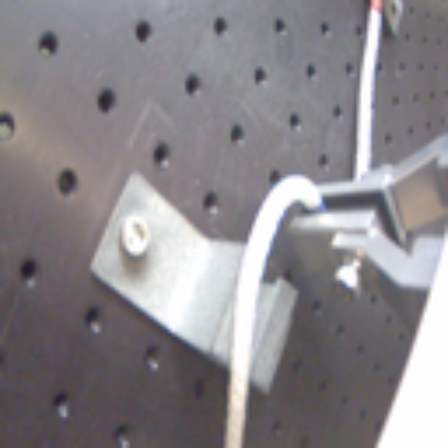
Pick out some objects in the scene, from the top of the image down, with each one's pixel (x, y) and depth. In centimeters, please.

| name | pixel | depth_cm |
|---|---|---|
| white cable | [365, 99] | 19.3 |
| silver screw | [134, 232] | 11.6 |
| silver metal bracket | [180, 278] | 12.9 |

